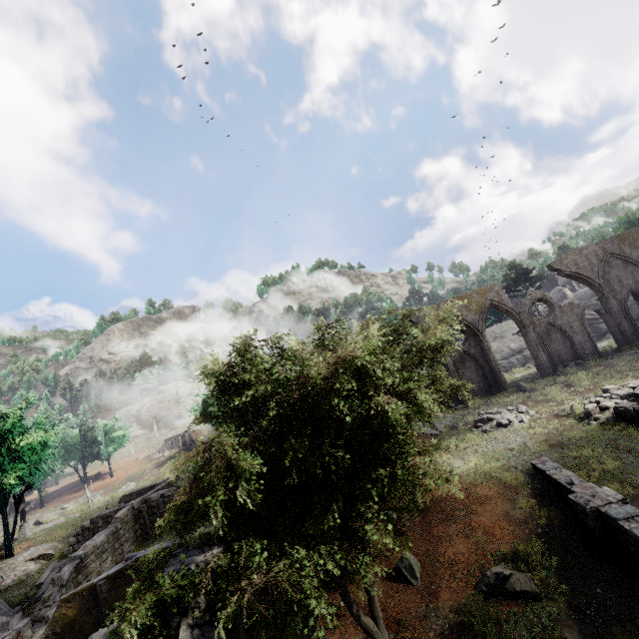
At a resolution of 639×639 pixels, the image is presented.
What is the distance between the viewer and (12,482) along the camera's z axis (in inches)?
934

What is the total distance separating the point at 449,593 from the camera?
35.4 ft

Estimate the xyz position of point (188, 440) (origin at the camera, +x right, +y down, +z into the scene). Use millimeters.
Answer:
(-23064, 21310, 56125)

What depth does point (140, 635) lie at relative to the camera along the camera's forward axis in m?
6.55

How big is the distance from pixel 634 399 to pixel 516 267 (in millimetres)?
38341

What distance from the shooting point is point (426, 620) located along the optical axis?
10102mm

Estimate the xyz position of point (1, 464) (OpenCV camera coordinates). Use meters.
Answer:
(-23.89, 10.91, 24.00)

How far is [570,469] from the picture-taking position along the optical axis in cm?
1493

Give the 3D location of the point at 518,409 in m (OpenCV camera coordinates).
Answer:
(14.04, 6.37, 22.52)

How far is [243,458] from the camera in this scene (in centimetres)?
682

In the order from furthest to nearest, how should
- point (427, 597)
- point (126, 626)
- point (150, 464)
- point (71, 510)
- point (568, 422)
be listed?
1. point (150, 464)
2. point (71, 510)
3. point (568, 422)
4. point (427, 597)
5. point (126, 626)

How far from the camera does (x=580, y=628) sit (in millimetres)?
8578

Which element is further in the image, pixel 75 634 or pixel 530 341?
pixel 530 341

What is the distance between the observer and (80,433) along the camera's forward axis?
52.5 metres

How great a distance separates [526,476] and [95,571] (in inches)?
868

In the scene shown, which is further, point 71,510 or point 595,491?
point 71,510

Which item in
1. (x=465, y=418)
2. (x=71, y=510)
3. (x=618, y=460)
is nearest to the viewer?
(x=618, y=460)

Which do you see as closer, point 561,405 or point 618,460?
point 618,460

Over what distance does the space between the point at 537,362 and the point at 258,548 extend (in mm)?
30666

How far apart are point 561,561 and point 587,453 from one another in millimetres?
7194

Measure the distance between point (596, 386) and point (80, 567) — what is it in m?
32.9

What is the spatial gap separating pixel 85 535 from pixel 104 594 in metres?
12.6

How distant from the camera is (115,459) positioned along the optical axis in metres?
66.5
